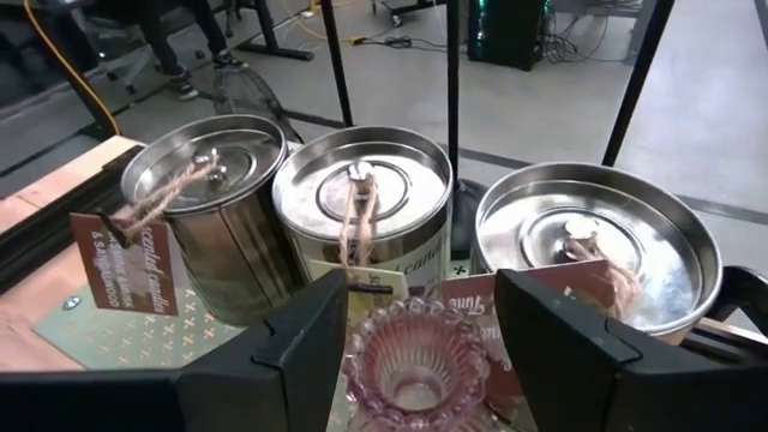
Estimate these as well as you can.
<question>Work out how far left or right the silvery tagged jar at pixel [406, 161] is from the claw. Tell me briefly.</question>
<answer>0.3 centimeters left or so.</answer>
<question>How far ahead along the tool axis is the silvery tagged jar at pixel [406, 161] from the TCP? Tell me briefly.</question>
<answer>Approximately 7.9 centimeters.</answer>
